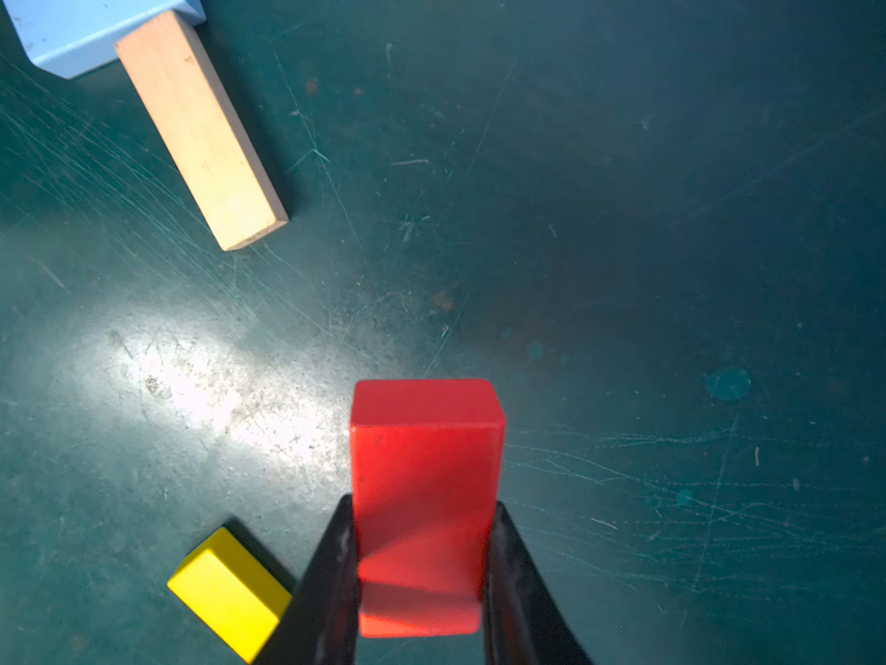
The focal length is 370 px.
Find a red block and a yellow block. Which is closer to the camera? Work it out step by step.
Red block: pixel (425, 428), depth ≈ 7.0 cm
Yellow block: pixel (222, 583), depth ≈ 17.1 cm
Compare the depths: 7.0 < 17.1
Answer: red block
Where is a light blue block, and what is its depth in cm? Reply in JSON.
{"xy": [71, 33], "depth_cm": 12.9}
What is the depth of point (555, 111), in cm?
14.6
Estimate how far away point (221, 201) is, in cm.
13.8
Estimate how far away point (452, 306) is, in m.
0.159
